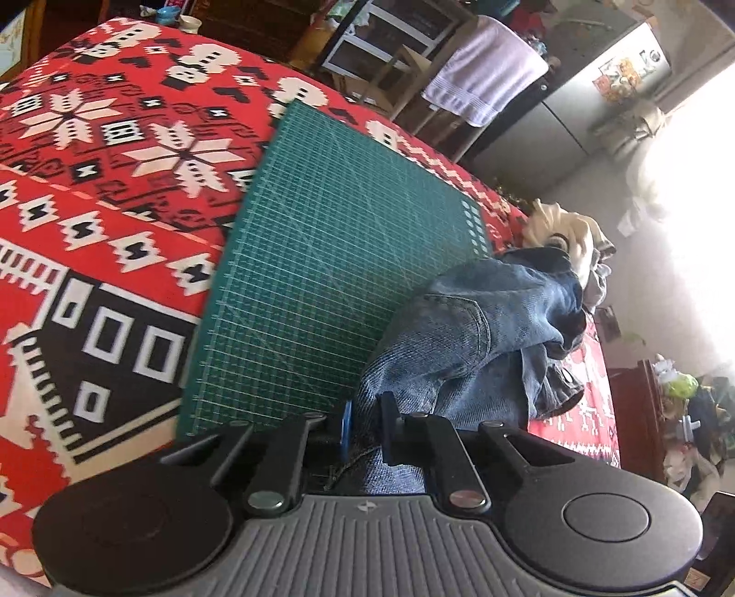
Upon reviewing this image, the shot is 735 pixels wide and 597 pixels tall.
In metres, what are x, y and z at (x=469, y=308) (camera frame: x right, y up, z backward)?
(0.056, 0.007, -0.182)

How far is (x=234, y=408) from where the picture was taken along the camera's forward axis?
174 mm

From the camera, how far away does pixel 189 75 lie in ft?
0.836

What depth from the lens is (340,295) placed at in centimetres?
24.8

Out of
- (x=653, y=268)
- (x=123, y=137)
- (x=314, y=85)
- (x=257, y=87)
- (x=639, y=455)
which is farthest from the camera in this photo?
(x=653, y=268)

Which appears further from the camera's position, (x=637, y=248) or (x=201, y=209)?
(x=637, y=248)

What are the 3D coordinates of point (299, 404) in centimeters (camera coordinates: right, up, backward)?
(-4.0, -4.9, -19.7)

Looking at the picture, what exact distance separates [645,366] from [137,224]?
51.18 inches

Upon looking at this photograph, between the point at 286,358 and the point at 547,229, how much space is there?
0.456 metres

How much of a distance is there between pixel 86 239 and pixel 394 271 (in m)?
0.241

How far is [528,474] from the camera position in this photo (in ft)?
0.215

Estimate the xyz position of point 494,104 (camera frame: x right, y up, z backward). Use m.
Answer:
(0.427, 0.730, -0.922)

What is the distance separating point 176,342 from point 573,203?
82.05 inches

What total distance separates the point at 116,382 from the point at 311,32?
1.626 metres

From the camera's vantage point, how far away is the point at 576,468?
2.54 inches

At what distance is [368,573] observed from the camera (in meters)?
0.042

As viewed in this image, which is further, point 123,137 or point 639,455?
point 639,455

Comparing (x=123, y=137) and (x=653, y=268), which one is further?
(x=653, y=268)

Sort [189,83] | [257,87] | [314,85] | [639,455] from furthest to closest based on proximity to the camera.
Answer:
[639,455] > [314,85] > [257,87] > [189,83]

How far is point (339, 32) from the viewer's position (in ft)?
3.544

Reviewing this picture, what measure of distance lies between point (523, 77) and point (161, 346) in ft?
3.985

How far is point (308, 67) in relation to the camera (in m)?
1.252

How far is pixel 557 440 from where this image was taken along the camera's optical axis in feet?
1.136
